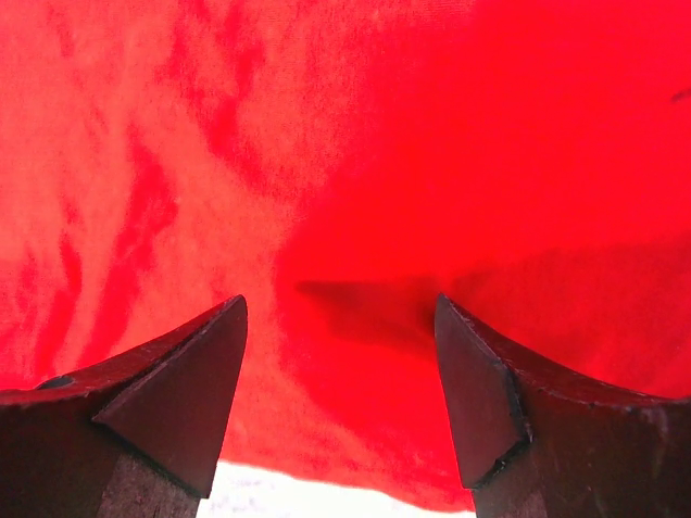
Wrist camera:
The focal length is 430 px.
**Question:** Find the real distance, not the image one, between the surface at <378, 200> and the surface at <517, 453>. In mm, please. A rough figure will do. Tell me briefly.
**Answer:** Looks like 92 mm.

**Question:** Next, the distance between the surface at <570, 49> and the surface at <423, 200>. In mm, please. A rough figure will do. Tell me briefly.
**Answer:** approx 59 mm

**Question:** Let me check the distance from the surface at <460, 275> to the surface at <188, 419>. In mm, please. A rough figure will do. Tell me briefly.
**Answer:** Close to 94 mm.

**Question:** How far away from the viewer does the surface at <570, 49> sit? In mm, please. A rough figure will do. Tell me briefly.
**Answer:** It's about 116 mm away.

